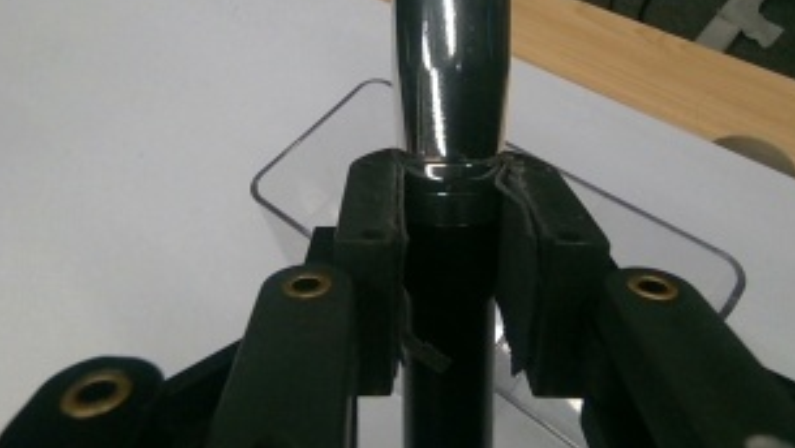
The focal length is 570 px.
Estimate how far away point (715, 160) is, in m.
0.29
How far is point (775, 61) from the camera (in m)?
1.32
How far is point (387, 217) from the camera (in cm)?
8.4
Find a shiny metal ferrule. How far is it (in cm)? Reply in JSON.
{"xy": [452, 9], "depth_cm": 9.5}
